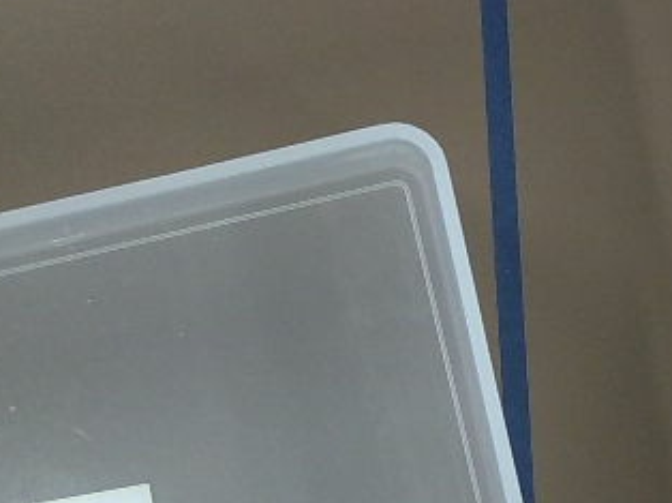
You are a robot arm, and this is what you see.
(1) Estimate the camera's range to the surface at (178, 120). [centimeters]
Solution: 37.9 centimeters
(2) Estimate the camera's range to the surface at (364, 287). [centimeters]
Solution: 37.6 centimeters
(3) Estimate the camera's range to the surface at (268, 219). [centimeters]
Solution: 37.7 centimeters
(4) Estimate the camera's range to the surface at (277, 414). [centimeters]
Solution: 38.3 centimeters
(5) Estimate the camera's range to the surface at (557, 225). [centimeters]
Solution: 36.8 centimeters
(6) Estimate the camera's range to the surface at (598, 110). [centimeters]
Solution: 36.3 centimeters
